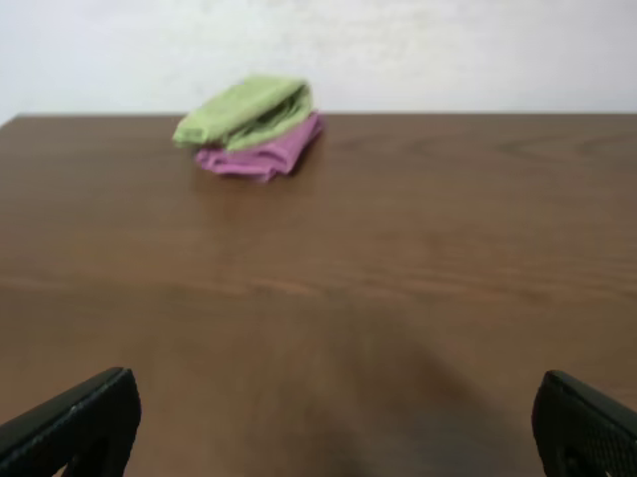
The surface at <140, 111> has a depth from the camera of 28 inches.
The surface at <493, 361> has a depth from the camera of 12 inches.
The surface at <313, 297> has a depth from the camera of 14 inches.
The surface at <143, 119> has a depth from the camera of 25 inches.
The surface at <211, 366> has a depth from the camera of 12 inches.
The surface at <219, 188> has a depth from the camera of 19 inches.
